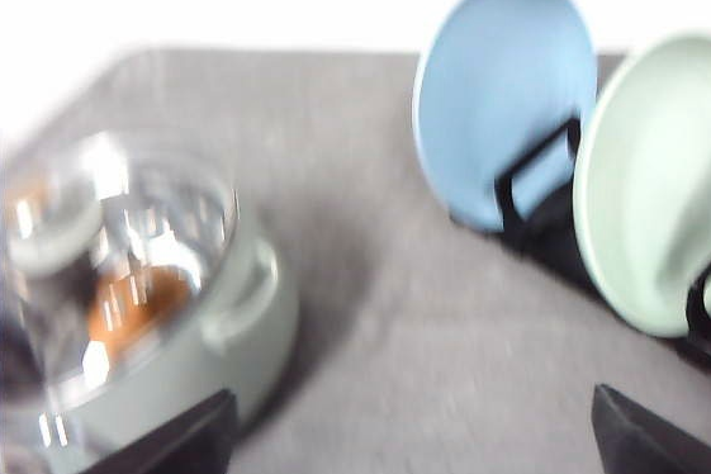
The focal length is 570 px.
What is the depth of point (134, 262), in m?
0.537
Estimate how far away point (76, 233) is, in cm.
39.3
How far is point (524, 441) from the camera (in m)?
0.407
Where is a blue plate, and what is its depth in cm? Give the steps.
Location: (508, 67)
Opposite edges: (428, 179), (571, 3)
Size in pixels = sqrt((571 - 428)^2 + (179 - 3)^2) = 227 px
Actual size: about 18.7 cm
Distance from the camera = focal length * actual size / size in pixels = 570 * 18.7 / 227 = 47.0 cm
